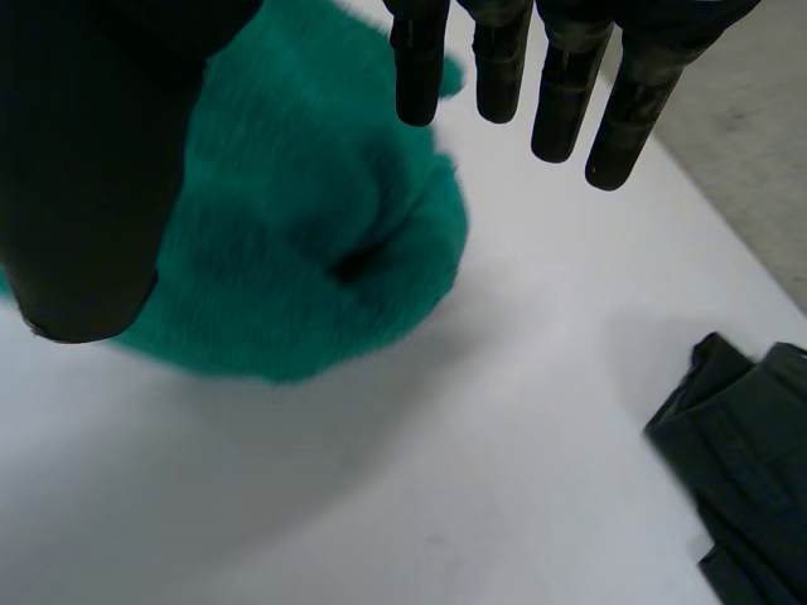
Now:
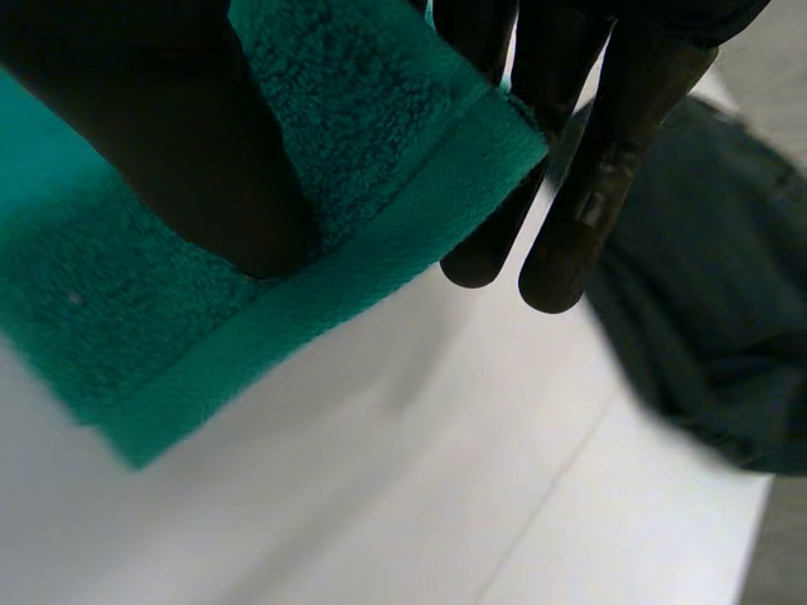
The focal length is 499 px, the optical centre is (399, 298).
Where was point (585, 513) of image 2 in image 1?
out of view
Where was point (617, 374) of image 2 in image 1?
out of view
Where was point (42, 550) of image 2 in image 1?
out of view
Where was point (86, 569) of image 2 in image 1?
out of view
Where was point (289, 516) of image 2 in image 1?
out of view
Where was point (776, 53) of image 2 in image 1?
out of view
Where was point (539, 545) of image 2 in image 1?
out of view
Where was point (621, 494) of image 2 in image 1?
out of view
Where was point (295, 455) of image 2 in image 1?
out of view
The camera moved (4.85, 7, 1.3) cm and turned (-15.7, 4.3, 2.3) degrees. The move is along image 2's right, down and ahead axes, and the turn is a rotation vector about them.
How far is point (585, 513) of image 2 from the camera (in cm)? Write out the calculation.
Match in image 1: out of view, so can't triangulate
Estimated depth ~ 22.7 cm
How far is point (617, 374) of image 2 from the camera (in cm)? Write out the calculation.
Match in image 1: out of view, so can't triangulate
Estimated depth ~ 26.5 cm
